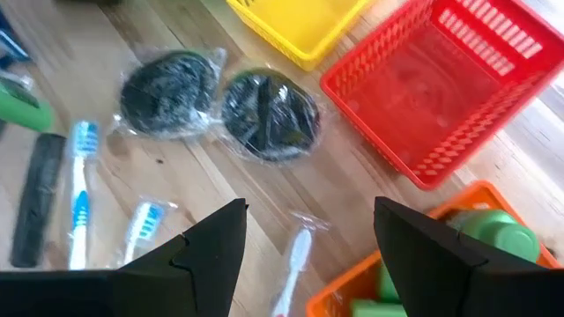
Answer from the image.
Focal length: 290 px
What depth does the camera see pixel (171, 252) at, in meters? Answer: Around 0.064 m.
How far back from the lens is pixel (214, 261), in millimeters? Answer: Around 71 mm.
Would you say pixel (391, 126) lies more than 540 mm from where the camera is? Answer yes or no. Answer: No.
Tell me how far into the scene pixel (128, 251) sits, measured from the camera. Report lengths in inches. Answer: Around 9.9 in.
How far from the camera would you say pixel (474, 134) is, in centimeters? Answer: Around 21.2 cm.
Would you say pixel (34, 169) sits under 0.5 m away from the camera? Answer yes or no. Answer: Yes.
